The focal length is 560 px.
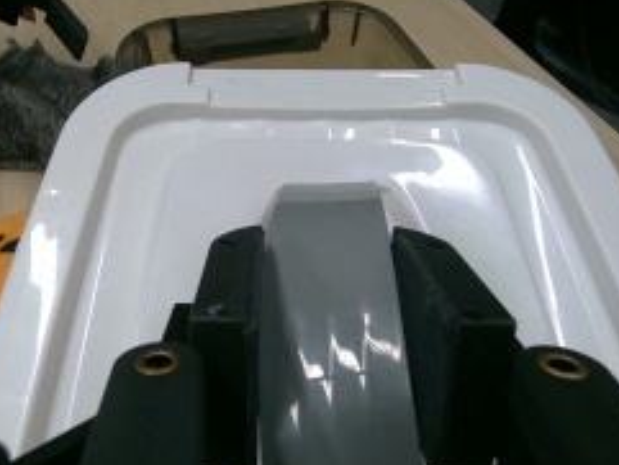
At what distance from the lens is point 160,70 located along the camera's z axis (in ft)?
0.60

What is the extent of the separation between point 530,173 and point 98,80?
1.213 ft

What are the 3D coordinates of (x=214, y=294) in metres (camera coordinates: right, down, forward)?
(-0.013, 0.009, 0.077)

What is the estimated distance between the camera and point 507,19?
1.71 m

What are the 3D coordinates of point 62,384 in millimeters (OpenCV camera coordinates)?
(-49, 30, 108)

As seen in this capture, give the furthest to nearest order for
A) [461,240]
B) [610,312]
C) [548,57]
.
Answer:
[548,57] → [461,240] → [610,312]

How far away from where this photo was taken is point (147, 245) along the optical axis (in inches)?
5.83

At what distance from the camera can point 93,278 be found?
13.5cm

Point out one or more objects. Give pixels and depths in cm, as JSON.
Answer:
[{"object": "white lid", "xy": [332, 165], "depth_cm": 17.4}]

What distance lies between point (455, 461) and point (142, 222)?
0.355 ft

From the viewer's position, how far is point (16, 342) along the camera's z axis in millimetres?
106

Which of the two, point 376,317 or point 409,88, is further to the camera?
point 409,88

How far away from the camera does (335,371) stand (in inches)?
3.29

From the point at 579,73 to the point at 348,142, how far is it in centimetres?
177.5

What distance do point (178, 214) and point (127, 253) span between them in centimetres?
2.0

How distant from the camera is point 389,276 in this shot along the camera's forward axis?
94 millimetres

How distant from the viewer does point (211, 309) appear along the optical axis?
0.239 ft

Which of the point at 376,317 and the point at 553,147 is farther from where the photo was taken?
the point at 553,147
